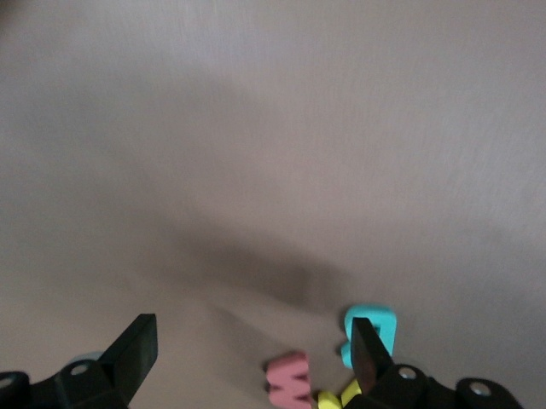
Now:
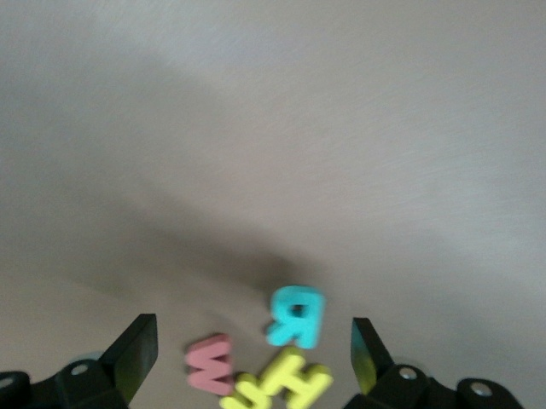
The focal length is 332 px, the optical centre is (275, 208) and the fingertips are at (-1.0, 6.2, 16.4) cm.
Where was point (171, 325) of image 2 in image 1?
[250, 343]
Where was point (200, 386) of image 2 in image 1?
[281, 405]
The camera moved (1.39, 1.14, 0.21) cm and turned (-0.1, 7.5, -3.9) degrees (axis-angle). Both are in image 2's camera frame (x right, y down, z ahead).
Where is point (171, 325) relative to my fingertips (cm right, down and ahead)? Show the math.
In image 1: (250, 343)
Lens distortion: small
Without the rotation = (250, 343) rotated by (0.1, -7.5, 3.9) degrees = (196, 342)
Parallax in x = 196 - 171 = 25 px
Pixels from centre = 196 - 275 = -79 px
Depth = (focal length * move right - pixels from centre * move ahead) / parallax = (332 * 1.39 - (-79) * 0.21) / 25 = (461.48 - (-16.59)) / 25 = 478.07 / 25 = 19.1 cm
Right of the camera = (x - centre x) * depth / focal length = (171 - 275) * 19.1 / 332 = -6.0 cm
Down from the camera = (y - centre y) * depth / focal length = (325 - 208) * 19.1 / 332 = 6.7 cm
From the fingertips = (right, down, depth) - fingertips = (-6.0, 6.7, 19.1) - (-1.0, 6.2, 16.4) = (-5.0, 0.5, 2.7) cm
Between the fingers? no
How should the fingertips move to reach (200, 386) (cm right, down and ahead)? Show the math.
In image 1: (281, 405)
Lens distortion: small, but the parallax is too slight for a reliable depth
Estimated depth ~ 18.8 cm
Right of the camera = (x - centre x) * depth / focal length = (200 - 275) * 18.8 / 332 = -4.2 cm
Down from the camera = (y - centre y) * depth / focal length = (386 - 208) * 18.8 / 332 = 10.1 cm
From the fingertips = (right, down, depth) - fingertips = (-4.2, 10.1, 18.8) - (-1.0, 6.2, 16.4) = (-3.2, 3.9, 2.4) cm
Between the fingers? no
